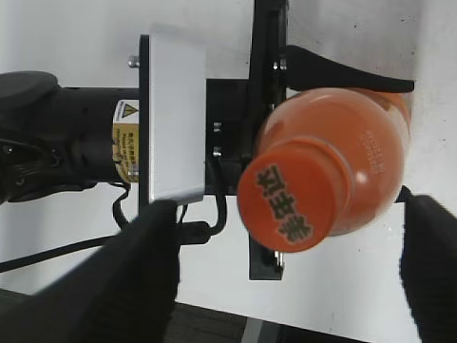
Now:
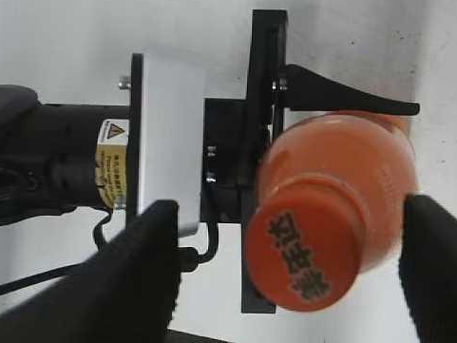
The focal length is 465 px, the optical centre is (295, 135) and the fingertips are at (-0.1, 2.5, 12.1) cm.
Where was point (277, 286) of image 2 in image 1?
[266, 230]
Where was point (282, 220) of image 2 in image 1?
[269, 173]
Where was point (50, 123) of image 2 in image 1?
[70, 105]
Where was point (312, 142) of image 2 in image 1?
[302, 110]
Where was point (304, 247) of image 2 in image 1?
[288, 196]
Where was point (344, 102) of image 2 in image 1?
[341, 80]
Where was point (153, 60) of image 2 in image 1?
[158, 39]
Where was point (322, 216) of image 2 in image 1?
[304, 169]
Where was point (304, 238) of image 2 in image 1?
[288, 188]
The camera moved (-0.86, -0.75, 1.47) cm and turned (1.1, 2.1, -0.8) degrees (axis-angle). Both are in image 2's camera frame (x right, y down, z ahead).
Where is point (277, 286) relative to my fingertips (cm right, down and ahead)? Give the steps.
Match in image 1: (266, 230)
Lens distortion: small
Without the rotation = (266, 230) rotated by (-1.1, -2.1, 0.8) degrees = (247, 239)
Parallax in y = 239 - 286 = -47 px
Pixels from centre = 239 - 135 = 104 px
Depth = (focal length * move down - pixels from centre * move ahead) / parallax = (465 * (-0.75) - 104 * 1.47) / (-47) = (-348.75 - 152.88) / (-47) = -501.63 / (-47) = 10.7 cm
Right of the camera = (x - centre x) * depth / focal length = (277 - 295) * 10.7 / 465 = -0.4 cm
Down from the camera = (y - centre y) * depth / focal length = (286 - 135) * 10.7 / 465 = 3.5 cm
From the fingertips = (right, down, depth) - fingertips = (-0.4, 3.5, 10.7) - (-0.1, 2.5, 12.1) = (-0.3, 1.0, -1.4) cm
Between the fingers? yes
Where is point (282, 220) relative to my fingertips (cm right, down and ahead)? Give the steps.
Match in image 1: (269, 173)
Lens distortion: small
Without the rotation = (269, 173) rotated by (-1.1, -2.1, 0.8) degrees = (251, 182)
Parallax in y = 182 - 220 = -38 px
Pixels from centre = 182 - 135 = 47 px
Depth = (focal length * move down - pixels from centre * move ahead) / parallax = (465 * (-0.75) - 47 * 1.47) / (-38) = (-348.75 - 69.09) / (-38) = -417.84 / (-38) = 11.0 cm
Right of the camera = (x - centre x) * depth / focal length = (282 - 295) * 11.0 / 465 = -0.3 cm
Down from the camera = (y - centre y) * depth / focal length = (220 - 135) * 11.0 / 465 = 2.0 cm
From the fingertips = (right, down, depth) - fingertips = (-0.3, 2.0, 11.0) - (-0.1, 2.5, 12.1) = (-0.2, -0.5, -1.1) cm
Between the fingers? yes
